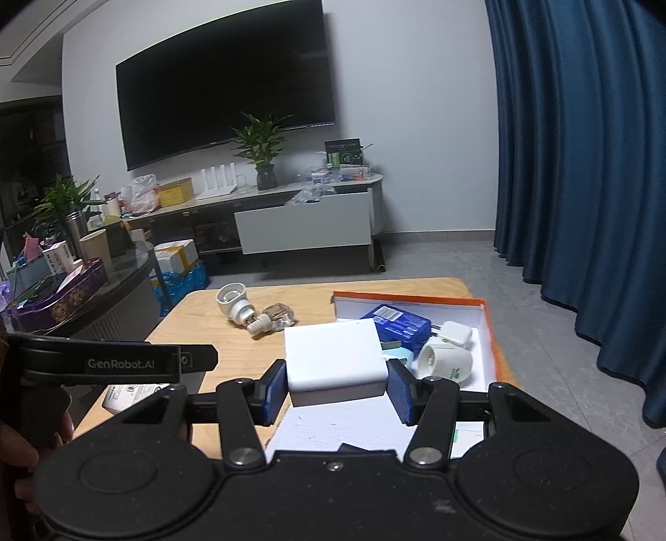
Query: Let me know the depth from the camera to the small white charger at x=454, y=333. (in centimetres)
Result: 35.6 cm
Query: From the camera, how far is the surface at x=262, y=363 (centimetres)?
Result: 39.0 cm
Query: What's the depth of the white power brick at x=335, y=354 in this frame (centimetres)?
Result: 12.9 cm
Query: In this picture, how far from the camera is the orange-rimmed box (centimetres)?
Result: 33.3 cm
